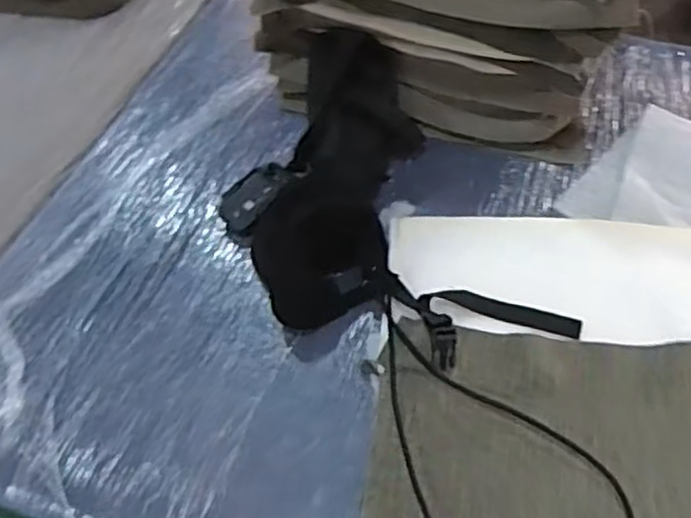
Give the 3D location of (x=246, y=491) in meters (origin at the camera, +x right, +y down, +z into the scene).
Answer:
(-0.093, 0.236, 0.815)

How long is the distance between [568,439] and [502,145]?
44.1 cm

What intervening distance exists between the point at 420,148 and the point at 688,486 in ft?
1.84

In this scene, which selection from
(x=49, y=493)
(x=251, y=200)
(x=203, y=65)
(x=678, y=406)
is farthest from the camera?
(x=203, y=65)

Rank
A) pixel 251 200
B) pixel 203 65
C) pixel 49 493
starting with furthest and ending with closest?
pixel 203 65 > pixel 251 200 > pixel 49 493

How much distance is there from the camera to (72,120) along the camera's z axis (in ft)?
3.87

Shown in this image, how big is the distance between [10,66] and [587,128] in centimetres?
94.5

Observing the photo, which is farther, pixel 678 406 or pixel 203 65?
pixel 203 65

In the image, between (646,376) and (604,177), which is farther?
(604,177)

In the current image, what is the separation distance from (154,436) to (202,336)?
0.12 metres

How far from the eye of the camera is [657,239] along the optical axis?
32.14 inches

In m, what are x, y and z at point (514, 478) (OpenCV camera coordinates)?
(0.169, 0.211, 0.696)

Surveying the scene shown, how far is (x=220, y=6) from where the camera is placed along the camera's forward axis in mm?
1248

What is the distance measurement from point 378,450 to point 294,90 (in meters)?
0.57

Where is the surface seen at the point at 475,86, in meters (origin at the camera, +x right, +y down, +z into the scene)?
(0.179, -0.238, 0.921)

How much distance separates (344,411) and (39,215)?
515mm

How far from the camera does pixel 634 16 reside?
650mm

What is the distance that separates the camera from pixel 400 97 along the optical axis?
100.8 centimetres

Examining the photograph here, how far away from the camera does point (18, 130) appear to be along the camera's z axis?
116.7cm

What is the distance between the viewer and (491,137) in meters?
0.97

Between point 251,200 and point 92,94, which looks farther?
point 92,94

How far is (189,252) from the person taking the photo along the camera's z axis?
98.2 centimetres

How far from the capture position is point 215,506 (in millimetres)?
817
